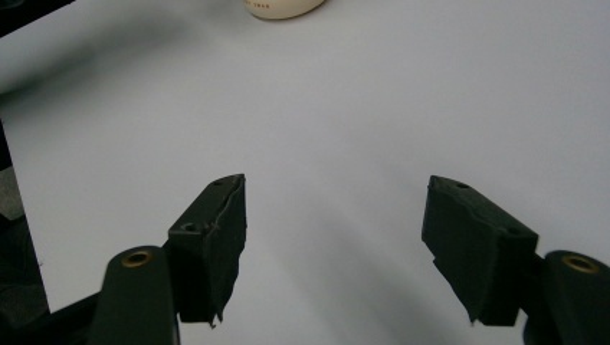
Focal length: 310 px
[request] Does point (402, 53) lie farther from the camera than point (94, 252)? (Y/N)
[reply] Y
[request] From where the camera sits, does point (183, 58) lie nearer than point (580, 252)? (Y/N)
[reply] N
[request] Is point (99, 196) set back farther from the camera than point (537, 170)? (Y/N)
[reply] Y
